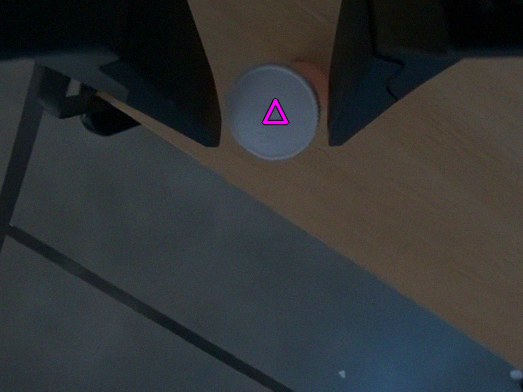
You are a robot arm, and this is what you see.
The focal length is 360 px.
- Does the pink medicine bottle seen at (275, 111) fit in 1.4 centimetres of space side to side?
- nope
